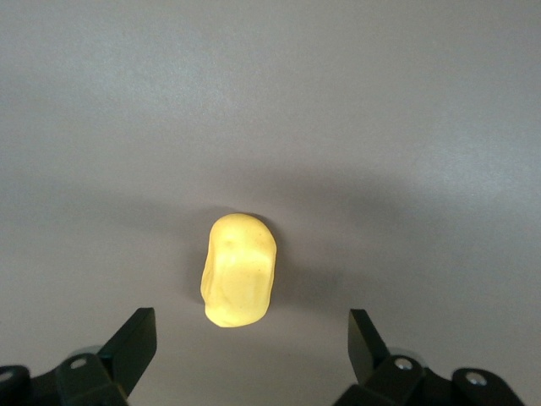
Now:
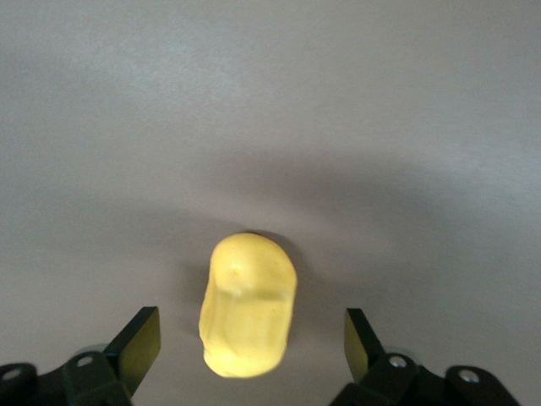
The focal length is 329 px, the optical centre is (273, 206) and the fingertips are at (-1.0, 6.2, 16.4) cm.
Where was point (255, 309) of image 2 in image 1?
[245, 269]
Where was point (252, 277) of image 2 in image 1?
[242, 245]
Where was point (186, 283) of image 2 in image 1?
[187, 257]
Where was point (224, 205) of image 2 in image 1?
[219, 193]
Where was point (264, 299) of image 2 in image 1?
[251, 262]
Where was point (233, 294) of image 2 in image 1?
[228, 259]
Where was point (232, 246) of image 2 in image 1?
[227, 222]
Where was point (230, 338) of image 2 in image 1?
[226, 292]
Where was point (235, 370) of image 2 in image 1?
[230, 320]
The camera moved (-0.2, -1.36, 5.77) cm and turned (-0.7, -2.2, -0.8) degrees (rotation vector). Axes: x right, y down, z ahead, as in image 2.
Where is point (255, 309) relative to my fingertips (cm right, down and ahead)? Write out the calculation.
Same point in image 1: (245, 269)
Lens distortion: small
With the camera's turn undone = (245, 269) rotated by (0.7, 2.2, 0.8) degrees = (257, 264)
Parallax in y = 264 - 309 = -45 px
Pixels from centre = 264 - 206 = 58 px
Depth = (focal length · move down - pixels from centre · move ahead) / parallax = (329 · (-1.36) - 58 · 5.77) / (-45) = (-447.44 - 334.66) / (-45) = -782.1 / (-45) = 17.4 cm
Right of the camera = (x - centre x) · depth / focal length = (255 - 273) · 17.4 / 329 = -1.0 cm
Down from the camera = (y - centre y) · depth / focal length = (309 - 206) · 17.4 / 329 = 5.4 cm
Offset = (right, down, depth) - fingertips = (-1.0, 5.4, 17.4) - (-1.0, 6.2, 16.4) = (0.0, -0.8, 1.0) cm
Would the fingertips close on that exact spot? maybe
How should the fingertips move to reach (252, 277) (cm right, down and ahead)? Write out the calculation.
Same point in image 1: (242, 245)
Lens distortion: small
With the camera's turn undone = (242, 245) rotated by (0.7, 2.2, 0.8) degrees = (254, 240)
Parallax in y = 240 - 277 = -37 px
Pixels from centre = 240 - 206 = 34 px
Depth = (focal length · move down - pixels from centre · move ahead) / parallax = (329 · (-1.36) - 34 · 5.77) / (-37) = (-447.44 - 196.18) / (-37) = -643.62 / (-37) = 17.4 cm
Right of the camera = (x - centre x) · depth / focal length = (252 - 273) · 17.4 / 329 = -1.1 cm
Down from the camera = (y - centre y) · depth / focal length = (277 - 206) · 17.4 / 329 = 3.8 cm
Offset = (right, down, depth) - fingertips = (-1.1, 3.8, 17.4) - (-1.0, 6.2, 16.4) = (-0.1, -2.4, 1.0) cm
Would the fingertips close on that exact spot? no
